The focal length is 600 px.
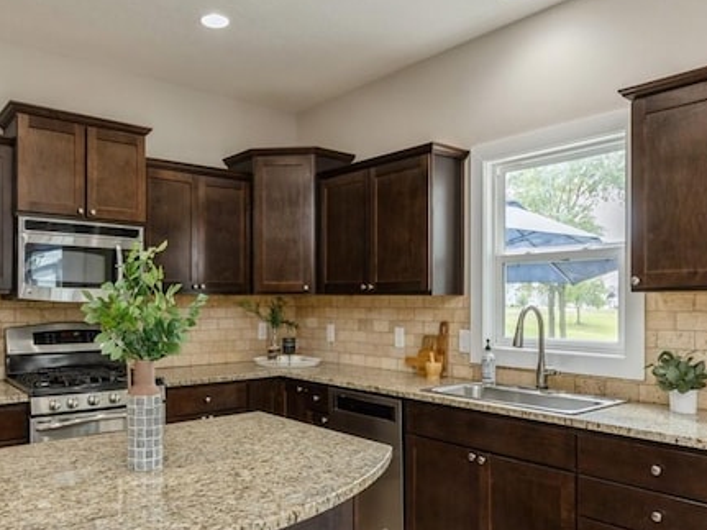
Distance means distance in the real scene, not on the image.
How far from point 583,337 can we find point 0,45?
12.2 ft

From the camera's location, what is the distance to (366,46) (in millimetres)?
3781

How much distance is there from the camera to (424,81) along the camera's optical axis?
404 cm

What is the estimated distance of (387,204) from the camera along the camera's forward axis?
3.78 metres

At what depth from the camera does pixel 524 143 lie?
346 centimetres

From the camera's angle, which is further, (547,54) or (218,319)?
(218,319)

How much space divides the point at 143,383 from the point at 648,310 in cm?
233

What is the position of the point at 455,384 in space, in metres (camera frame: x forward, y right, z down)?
(3.49, 0.57, 0.69)

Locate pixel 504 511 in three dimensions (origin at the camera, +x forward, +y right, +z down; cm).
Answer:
(277, 68, 112)

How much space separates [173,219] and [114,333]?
2.50m

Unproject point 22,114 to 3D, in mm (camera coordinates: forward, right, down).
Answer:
(3134, -1806, -825)

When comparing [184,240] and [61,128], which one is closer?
[61,128]

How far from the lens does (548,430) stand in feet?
8.61

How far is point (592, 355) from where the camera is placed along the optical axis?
310cm

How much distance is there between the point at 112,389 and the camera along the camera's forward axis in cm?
320

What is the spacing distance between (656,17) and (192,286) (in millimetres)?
2955

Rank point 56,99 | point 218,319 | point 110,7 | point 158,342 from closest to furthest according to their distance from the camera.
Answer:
1. point 158,342
2. point 110,7
3. point 56,99
4. point 218,319

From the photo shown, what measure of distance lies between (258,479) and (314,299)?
322 cm

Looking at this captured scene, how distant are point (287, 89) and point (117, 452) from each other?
333 centimetres

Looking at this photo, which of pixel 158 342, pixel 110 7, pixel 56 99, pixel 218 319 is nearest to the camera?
pixel 158 342

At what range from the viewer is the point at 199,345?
436cm

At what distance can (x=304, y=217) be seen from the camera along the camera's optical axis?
167 inches

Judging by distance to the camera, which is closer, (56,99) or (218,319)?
(56,99)
